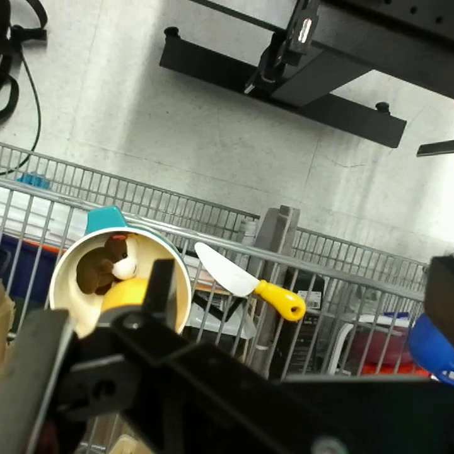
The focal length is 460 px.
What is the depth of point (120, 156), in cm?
115.7
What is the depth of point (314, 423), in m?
0.075
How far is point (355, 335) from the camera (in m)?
0.993
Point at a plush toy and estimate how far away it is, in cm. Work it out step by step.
Location: (108, 263)
Edge pixels: (77, 283), (136, 248)
Size in pixels = sqrt((136 - 77)^2 + (283 - 248)^2) = 69 px
Actual size ≈ 6.1 cm
Distance from the camera = focal length * actual size / size in pixels = 460 * 6.1 / 69 = 40.7 cm
